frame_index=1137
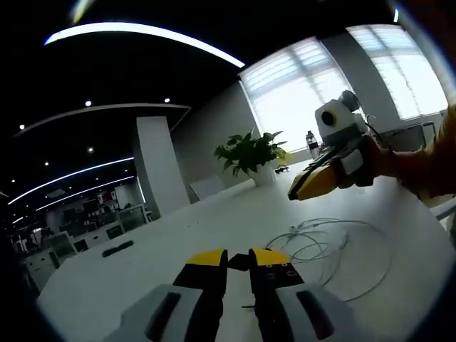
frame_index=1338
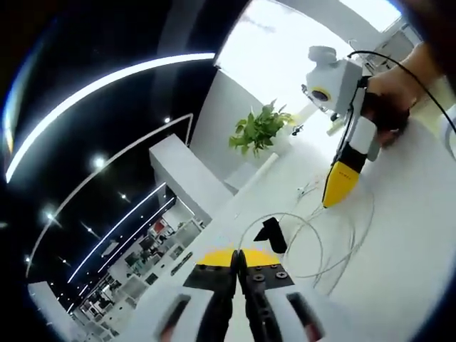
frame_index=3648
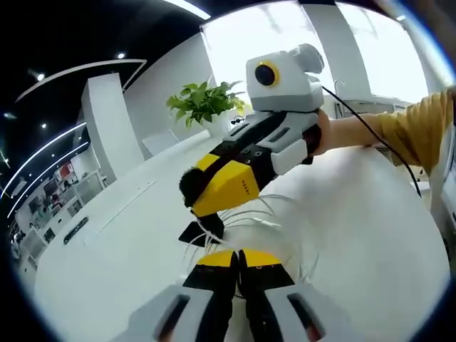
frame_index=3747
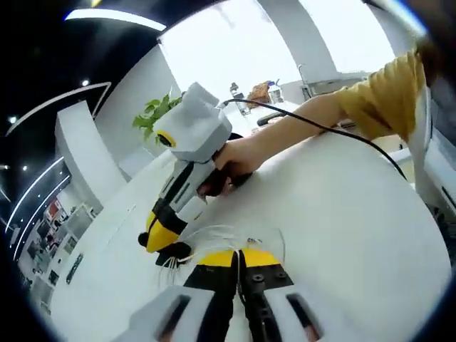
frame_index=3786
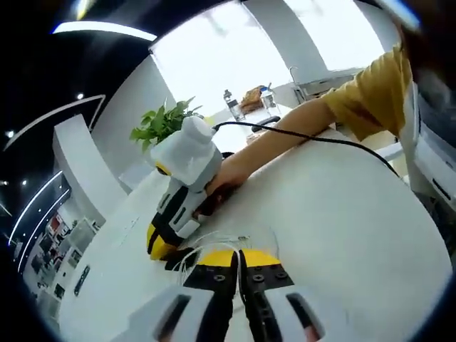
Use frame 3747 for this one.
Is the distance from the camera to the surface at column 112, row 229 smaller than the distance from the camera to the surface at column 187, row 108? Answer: No
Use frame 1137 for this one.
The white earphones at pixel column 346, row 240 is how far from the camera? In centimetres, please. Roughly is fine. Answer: 15 centimetres
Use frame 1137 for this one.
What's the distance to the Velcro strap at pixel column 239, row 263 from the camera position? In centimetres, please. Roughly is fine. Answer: 20 centimetres
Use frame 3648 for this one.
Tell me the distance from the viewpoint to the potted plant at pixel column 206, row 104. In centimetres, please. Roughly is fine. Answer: 69 centimetres
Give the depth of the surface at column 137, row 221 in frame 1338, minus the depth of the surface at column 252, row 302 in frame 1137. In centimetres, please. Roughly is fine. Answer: 452 centimetres
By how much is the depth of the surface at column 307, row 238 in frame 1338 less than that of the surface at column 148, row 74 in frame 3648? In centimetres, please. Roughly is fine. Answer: 202 centimetres
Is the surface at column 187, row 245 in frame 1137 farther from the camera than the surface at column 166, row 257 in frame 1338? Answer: No
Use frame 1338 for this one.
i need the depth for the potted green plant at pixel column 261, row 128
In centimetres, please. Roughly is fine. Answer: 84 centimetres
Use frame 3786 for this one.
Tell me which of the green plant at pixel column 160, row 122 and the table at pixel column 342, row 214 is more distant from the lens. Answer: The green plant
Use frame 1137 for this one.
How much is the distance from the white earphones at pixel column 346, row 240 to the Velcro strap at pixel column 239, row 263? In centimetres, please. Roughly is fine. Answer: 16 centimetres
